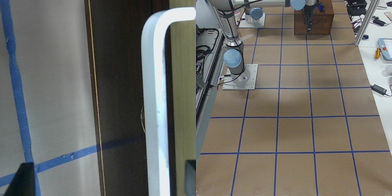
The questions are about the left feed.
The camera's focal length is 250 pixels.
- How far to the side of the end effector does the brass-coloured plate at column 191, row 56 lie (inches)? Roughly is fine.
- Something like 2 inches to the right.
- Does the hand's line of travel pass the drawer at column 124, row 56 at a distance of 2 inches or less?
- No.
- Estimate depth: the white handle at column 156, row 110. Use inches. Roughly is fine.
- That's 6 inches.
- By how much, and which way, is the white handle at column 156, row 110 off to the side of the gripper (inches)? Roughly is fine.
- 1 inch to the right, roughly.
